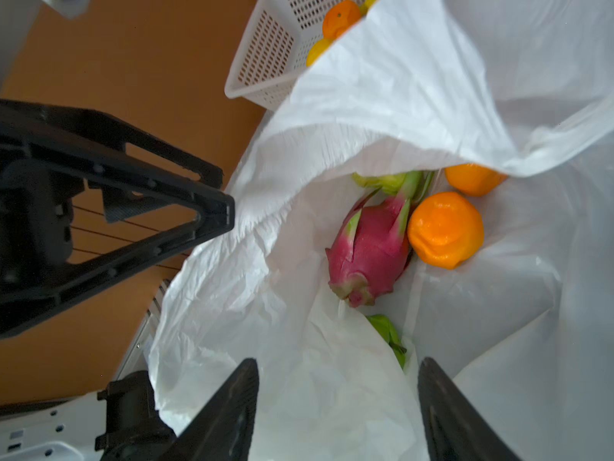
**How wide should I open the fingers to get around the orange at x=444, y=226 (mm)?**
Side to side, the width of the orange at x=444, y=226 is about 70 millimetres.

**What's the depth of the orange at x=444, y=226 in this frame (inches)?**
The orange at x=444, y=226 sits 10.0 inches from the camera.

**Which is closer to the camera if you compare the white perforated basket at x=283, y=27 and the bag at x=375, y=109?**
In this photo, of the white perforated basket at x=283, y=27 and the bag at x=375, y=109, the one closer to the camera is the bag.

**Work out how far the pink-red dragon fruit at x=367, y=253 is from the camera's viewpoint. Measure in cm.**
Along the camera's viewing axis, the pink-red dragon fruit at x=367, y=253 is 26.3 centimetres out.

